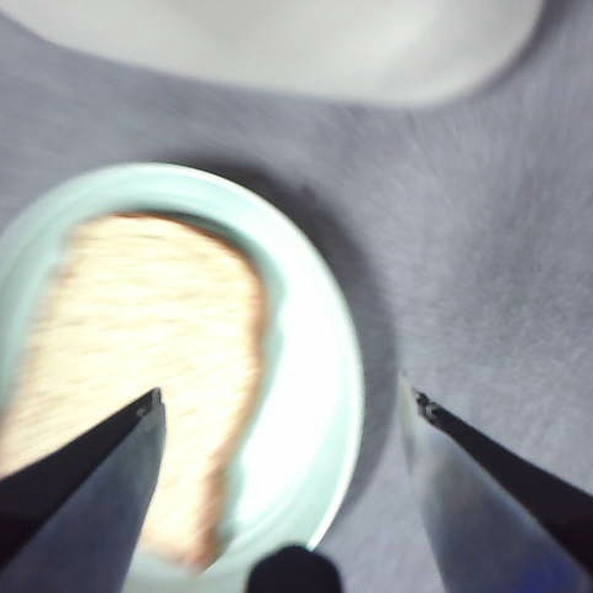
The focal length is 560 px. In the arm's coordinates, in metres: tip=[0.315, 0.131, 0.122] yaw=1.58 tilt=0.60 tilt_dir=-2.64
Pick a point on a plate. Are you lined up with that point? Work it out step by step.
Plate: pixel (319, 346)
Spot straight below the gripper: (357, 394)
Error right in the picture: about -0.018 m
Error up in the picture: about 0.020 m
Picture right, in the arm's axes = (cos(yaw), sin(yaw)) = (cos(1.58), sin(1.58)) = (-0.009, 1.000)
Picture up, in the arm's axes = (-sin(yaw), cos(yaw)) = (-1.000, -0.009)
Move = error right * picture right + error up * picture up = -0.018 * (-0.009, 1.000) + 0.020 * (-1.000, -0.009) = (-0.020, -0.018) m
Goal = tip + move = (0.315, 0.131) + (-0.020, -0.018) = (0.295, 0.113) m
Distance to move = sqrt((-0.020)^2 + (-0.018)^2) = 0.027 m
Lined up (within 0.02 m)? 0.027 >= 0.02, so no
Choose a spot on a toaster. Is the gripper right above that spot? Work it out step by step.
Toaster: pixel (288, 45)
Spot straight below the gripper: (357, 394)
Error right in the picture: about -0.013 m
Error up in the picture: about 0.120 m
Picture right, in the arm's axes = (cos(yaw), sin(yaw)) = (cos(1.58), sin(1.58)) = (-0.009, 1.000)
Picture up, in the arm's axes = (-sin(yaw), cos(yaw)) = (-1.000, -0.009)
Move = error right * picture right + error up * picture up = -0.013 * (-0.009, 1.000) + 0.120 * (-1.000, -0.009) = (-0.120, -0.014) m
Goal = tip + move = (0.315, 0.131) + (-0.120, -0.014) = (0.195, 0.117) m
Distance to move = sqrt((-0.120)^2 + (-0.014)^2) = 0.121 m
Lined up (within 0.02 m)? 0.121 >= 0.02, so no
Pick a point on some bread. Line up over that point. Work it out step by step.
Bread: pixel (146, 360)
Spot straight below the gripper: (357, 394)
Error right in the picture: about -0.095 m
Error up in the picture: about 0.014 m
Picture right, in the arm's axes = (cos(yaw), sin(yaw)) = (cos(1.58), sin(1.58)) = (-0.009, 1.000)
Picture up, in the arm's axes = (-sin(yaw), cos(yaw)) = (-1.000, -0.009)
Move = error right * picture right + error up * picture up = -0.095 * (-0.009, 1.000) + 0.014 * (-1.000, -0.009) = (-0.013, -0.095) m
Goal = tip + move = (0.315, 0.131) + (-0.013, -0.095) = (0.302, 0.036) m
Distance to move = sqrt((-0.013)^2 + (-0.095)^2) = 0.096 m
Already lined up (within 0.02 m)? 0.096 >= 0.02, so no
